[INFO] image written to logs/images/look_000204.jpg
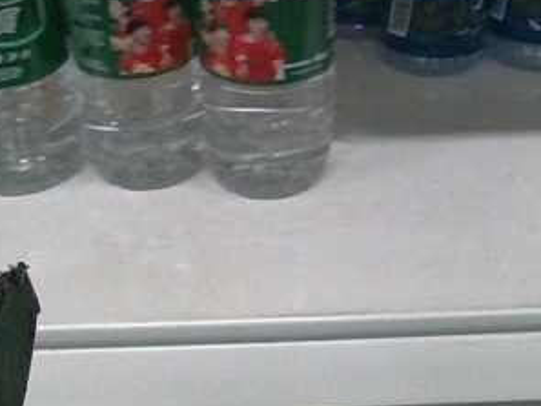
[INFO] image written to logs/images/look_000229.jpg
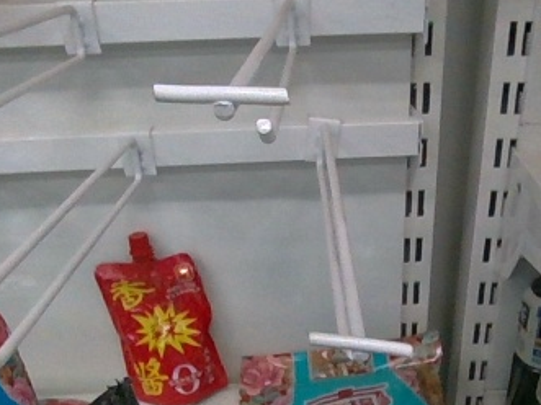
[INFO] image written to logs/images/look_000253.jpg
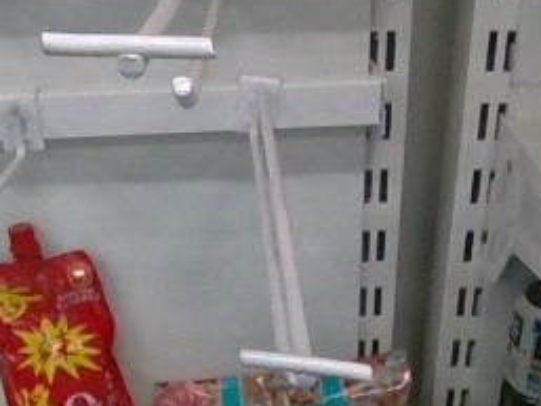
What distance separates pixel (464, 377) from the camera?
From where the picture was taken, pixel (464, 377) is about 67.9 centimeters away.

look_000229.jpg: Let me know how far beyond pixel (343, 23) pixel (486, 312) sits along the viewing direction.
Measured from the camera, pixel (486, 312) sits behind pixel (343, 23) by 14.4 centimeters.

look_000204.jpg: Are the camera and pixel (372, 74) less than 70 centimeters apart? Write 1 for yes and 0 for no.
1

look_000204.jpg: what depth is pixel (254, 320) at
Measured from the camera, pixel (254, 320) is 28.9 centimeters away.

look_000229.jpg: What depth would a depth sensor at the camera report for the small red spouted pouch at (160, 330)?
Measured from the camera, the small red spouted pouch at (160, 330) is 61.5 centimeters away.

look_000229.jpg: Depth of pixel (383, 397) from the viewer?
From where the picture was taken, pixel (383, 397) is about 56.0 centimeters away.

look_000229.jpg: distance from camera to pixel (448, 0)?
The distance between the camera and pixel (448, 0) comes out to 53.4 centimeters.

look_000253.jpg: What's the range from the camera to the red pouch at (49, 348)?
The red pouch at (49, 348) appears at a camera distance of 60.7 centimeters.

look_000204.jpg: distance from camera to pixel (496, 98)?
The range from the camera to pixel (496, 98) is 43.9 centimeters.

